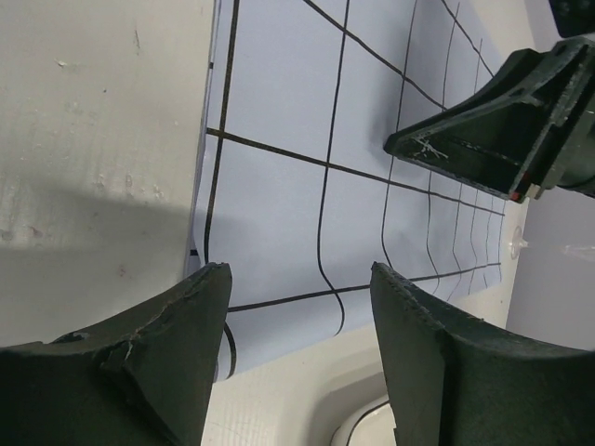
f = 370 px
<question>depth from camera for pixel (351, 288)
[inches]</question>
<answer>10</answer>
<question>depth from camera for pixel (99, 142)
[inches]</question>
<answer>5</answer>
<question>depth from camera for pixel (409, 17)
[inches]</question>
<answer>11</answer>
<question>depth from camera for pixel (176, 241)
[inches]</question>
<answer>6</answer>
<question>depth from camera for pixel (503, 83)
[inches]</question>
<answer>10</answer>
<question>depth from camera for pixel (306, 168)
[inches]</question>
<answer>8</answer>
